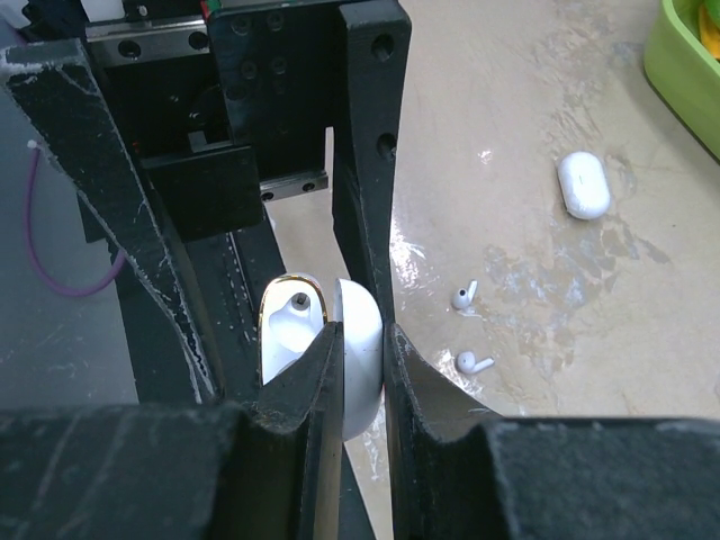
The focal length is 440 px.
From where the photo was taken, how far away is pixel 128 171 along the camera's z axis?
0.13 metres

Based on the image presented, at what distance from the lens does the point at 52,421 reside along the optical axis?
3.3 cm

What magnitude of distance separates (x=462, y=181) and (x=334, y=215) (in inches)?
10.63

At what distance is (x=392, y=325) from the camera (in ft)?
0.44

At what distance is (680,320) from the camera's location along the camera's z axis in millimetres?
390

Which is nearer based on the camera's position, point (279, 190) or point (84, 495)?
point (84, 495)

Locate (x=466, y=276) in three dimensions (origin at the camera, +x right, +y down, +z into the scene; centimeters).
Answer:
(8.9, -0.1, 40.4)

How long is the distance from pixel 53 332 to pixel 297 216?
0.785 feet

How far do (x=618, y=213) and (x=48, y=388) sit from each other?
537mm

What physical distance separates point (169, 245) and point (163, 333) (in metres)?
0.27

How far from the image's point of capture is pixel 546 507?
29mm

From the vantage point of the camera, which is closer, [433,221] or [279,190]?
[279,190]

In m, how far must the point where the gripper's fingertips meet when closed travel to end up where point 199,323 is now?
0.06

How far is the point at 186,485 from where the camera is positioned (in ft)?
0.10

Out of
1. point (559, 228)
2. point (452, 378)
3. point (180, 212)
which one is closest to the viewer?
point (180, 212)

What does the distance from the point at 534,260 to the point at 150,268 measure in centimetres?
34.8

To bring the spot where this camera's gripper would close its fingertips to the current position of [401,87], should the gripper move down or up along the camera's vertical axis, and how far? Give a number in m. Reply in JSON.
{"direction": "up", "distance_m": 0.081}

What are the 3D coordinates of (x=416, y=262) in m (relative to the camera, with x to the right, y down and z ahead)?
(0.044, -0.013, 0.409)

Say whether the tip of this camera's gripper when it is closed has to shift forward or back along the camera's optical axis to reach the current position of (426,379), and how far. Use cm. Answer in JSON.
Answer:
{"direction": "back", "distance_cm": 5.8}

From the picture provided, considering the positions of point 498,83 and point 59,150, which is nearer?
point 59,150

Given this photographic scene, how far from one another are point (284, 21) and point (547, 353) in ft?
1.12

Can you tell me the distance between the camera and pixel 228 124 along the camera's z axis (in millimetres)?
154

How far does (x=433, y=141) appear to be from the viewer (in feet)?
1.46

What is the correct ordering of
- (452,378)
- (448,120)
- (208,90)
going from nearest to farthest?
(208,90) < (452,378) < (448,120)

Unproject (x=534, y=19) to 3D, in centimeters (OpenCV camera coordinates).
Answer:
(18.6, -28.9, 49.1)

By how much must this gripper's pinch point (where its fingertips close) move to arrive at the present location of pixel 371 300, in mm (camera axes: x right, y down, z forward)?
(2, -10, -9)

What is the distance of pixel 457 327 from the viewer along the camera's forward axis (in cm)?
39.1
